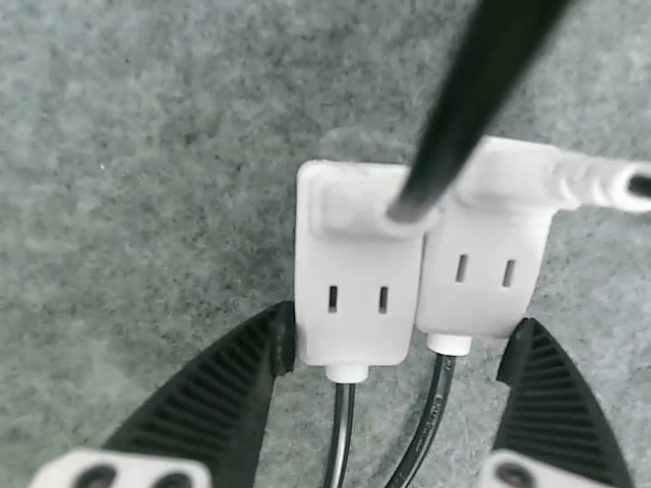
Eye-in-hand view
**Question:** For this image, determine the depth of the white plug at <570, 178>.
A. 4.4 centimeters
B. 14.2 centimeters
C. 7.9 centimeters
D. 25.6 centimeters
**Answer:** C

**Question:** For this image, determine the depth of the spot at <135, 99>.
A. 5.5 centimeters
B. 11.4 centimeters
**Answer:** B

**Question:** For this image, determine the depth of the spot at <211, 226>.
A. 12.2 centimeters
B. 22.5 centimeters
C. 6.6 centimeters
D. 41.6 centimeters
**Answer:** A

